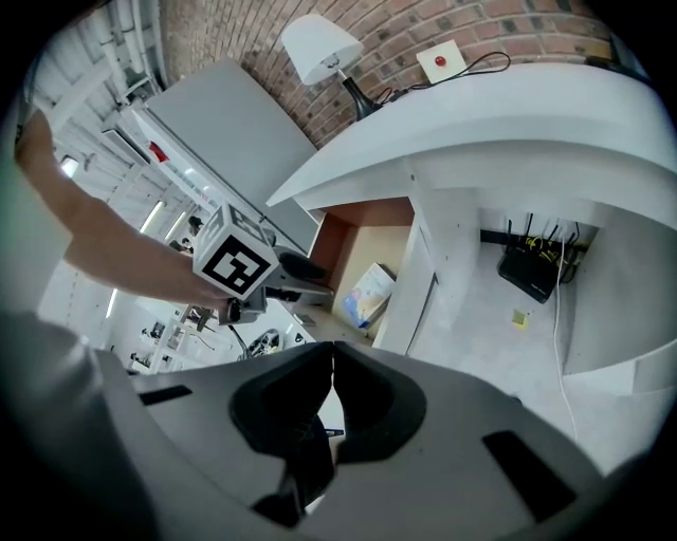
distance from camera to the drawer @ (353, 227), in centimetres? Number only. 49.1
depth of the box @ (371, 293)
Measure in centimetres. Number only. 35.0
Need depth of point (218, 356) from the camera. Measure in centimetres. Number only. 184.8
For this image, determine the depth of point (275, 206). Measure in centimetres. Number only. 71.6
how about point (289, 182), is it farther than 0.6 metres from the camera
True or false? false
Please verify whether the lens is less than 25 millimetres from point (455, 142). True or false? false
